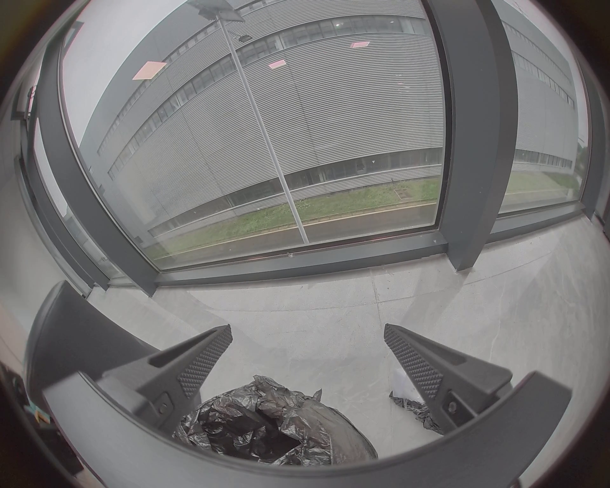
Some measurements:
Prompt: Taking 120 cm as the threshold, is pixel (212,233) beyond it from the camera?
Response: no

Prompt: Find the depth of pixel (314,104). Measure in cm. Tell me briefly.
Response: The depth of pixel (314,104) is 29.2 cm.

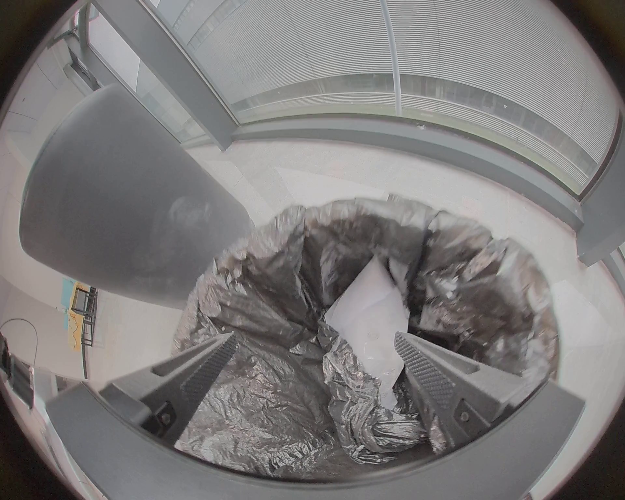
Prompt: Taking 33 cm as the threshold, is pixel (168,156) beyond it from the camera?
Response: no

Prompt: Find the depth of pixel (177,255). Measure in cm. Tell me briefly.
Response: The depth of pixel (177,255) is 21.9 cm.

